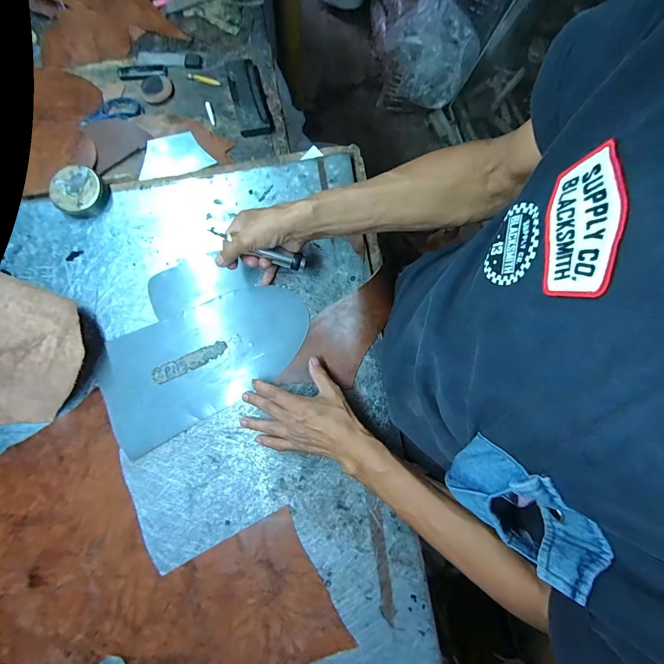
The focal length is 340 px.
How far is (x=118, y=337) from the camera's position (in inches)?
19.43

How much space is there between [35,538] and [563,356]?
63.4cm

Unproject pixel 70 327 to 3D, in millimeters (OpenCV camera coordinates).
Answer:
(-345, -6, 448)

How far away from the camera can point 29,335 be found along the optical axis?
0.44 meters

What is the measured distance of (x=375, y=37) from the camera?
5.567ft

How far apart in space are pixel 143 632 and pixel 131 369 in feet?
1.08

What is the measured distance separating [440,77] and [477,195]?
1.38 meters

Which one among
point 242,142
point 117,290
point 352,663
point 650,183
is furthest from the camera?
point 242,142

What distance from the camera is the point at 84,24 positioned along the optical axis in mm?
618

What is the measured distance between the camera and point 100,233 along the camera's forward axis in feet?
1.73

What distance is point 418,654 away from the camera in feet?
1.39

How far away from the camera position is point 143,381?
0.48 metres

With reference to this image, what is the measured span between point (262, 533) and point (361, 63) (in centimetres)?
198.6

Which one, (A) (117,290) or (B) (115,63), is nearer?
(A) (117,290)

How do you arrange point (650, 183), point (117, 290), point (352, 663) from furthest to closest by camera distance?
point (117, 290)
point (352, 663)
point (650, 183)

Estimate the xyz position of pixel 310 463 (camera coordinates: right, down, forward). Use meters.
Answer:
(-0.029, 0.181, 0.469)

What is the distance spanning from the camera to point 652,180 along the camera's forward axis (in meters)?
0.16

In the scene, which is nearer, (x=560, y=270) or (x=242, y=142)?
(x=560, y=270)

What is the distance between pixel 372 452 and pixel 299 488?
13.9 cm

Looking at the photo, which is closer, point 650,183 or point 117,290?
point 650,183

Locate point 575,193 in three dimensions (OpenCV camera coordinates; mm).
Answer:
(140, -80, 194)

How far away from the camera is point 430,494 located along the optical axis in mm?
359
